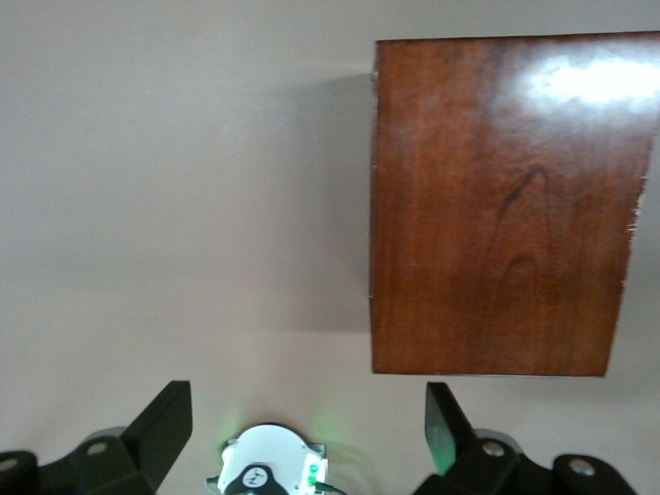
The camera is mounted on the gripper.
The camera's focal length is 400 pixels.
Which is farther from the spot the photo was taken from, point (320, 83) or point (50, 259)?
point (50, 259)
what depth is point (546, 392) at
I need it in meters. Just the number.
0.680
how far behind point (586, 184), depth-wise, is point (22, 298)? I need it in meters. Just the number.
0.330
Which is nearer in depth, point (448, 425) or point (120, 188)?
point (448, 425)
